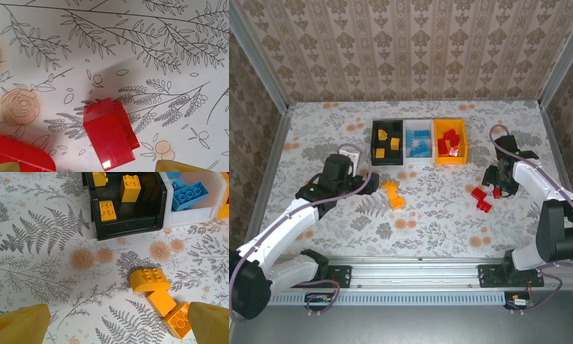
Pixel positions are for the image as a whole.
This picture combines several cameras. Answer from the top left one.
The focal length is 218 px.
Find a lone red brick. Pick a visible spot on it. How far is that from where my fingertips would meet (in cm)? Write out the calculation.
Where the fingertips would meet: pixel (88, 171), depth: about 9.3 cm
Lone red brick: pixel (108, 134), depth: about 12.5 cm
Ahead = object depth - fingertip depth = 12.5 - 9.3 = 3.2 cm
Right of the fingertips: about 1.2 cm
Down from the fingertips: about -0.9 cm
Total distance = sqrt(ahead^2 + right^2 + down^2) = sqrt(3.2^2 + 1.2^2 + (-0.9)^2) = 3.5 cm
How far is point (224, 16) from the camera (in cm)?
13.5
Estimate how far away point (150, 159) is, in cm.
15.6
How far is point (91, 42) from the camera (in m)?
0.140
